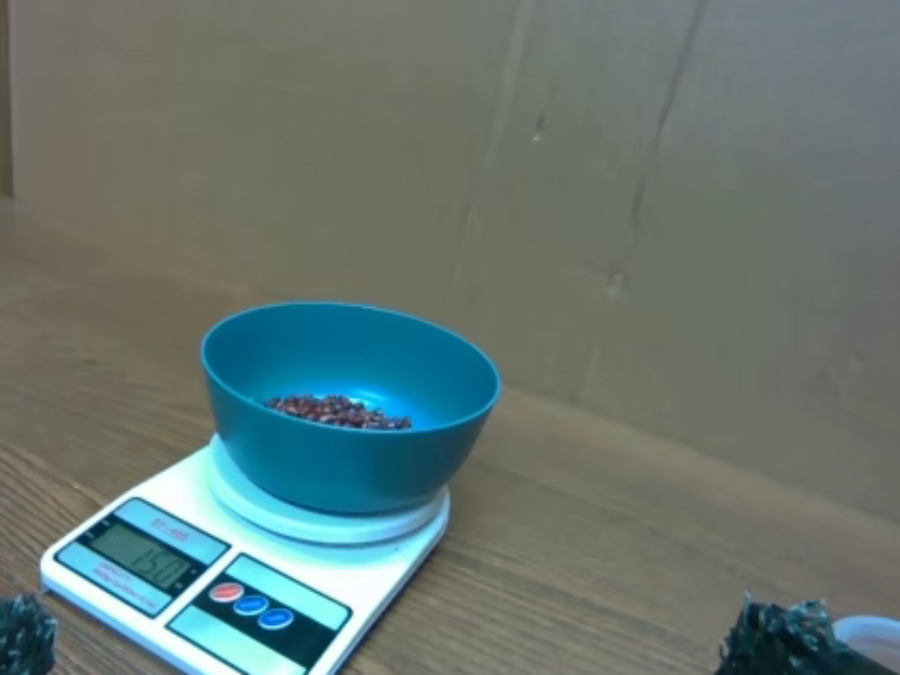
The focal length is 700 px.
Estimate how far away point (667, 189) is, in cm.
55.5
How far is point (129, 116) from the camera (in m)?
0.81
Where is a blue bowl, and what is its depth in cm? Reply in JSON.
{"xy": [292, 350], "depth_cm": 45.6}
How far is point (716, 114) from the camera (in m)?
0.52
